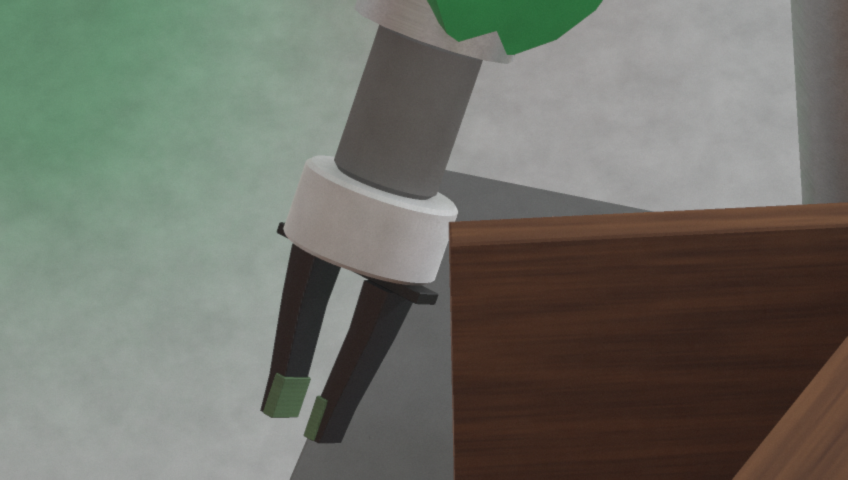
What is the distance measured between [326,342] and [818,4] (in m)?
1.63

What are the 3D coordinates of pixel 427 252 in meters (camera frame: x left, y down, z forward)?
(-0.002, 0.006, 1.322)

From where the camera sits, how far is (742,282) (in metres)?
1.14

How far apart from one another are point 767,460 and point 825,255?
0.418 feet

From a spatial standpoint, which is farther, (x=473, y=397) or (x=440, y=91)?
(x=440, y=91)

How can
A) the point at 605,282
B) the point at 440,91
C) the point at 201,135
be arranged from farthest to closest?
1. the point at 201,135
2. the point at 440,91
3. the point at 605,282

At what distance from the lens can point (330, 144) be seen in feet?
10.21

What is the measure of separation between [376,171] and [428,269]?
55 mm

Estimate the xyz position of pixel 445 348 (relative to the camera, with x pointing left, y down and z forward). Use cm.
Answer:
(-1.3, 6.7, 170.5)

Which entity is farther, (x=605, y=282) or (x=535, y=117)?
(x=535, y=117)

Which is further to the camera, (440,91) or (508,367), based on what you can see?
(440,91)

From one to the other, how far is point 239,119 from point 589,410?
1.98m

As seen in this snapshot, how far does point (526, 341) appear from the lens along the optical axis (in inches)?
45.59

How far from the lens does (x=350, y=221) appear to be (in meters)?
1.31

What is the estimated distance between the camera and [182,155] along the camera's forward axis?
3.10 meters

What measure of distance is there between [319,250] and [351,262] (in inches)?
0.67

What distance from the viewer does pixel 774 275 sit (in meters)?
1.14

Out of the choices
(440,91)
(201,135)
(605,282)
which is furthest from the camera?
(201,135)

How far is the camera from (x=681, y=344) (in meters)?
1.16

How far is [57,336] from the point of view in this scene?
9.582 ft

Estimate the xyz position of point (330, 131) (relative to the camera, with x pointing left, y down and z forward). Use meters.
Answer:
(0.106, -0.123, 3.127)

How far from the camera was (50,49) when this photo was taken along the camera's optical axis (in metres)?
3.23

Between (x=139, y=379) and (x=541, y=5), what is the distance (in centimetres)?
163.7
